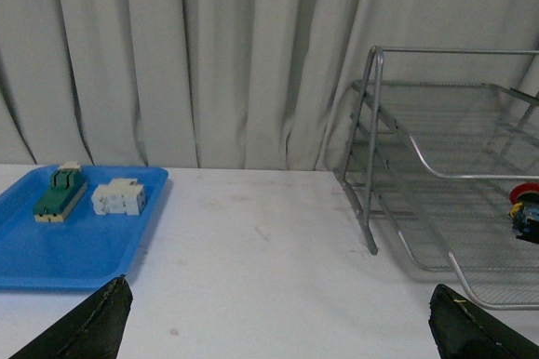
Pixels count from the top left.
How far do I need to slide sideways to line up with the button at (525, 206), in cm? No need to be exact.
right: 31cm
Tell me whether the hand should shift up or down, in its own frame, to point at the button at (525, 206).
down
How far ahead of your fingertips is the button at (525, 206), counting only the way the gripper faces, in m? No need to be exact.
0.28m
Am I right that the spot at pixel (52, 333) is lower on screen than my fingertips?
yes
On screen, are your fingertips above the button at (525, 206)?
no
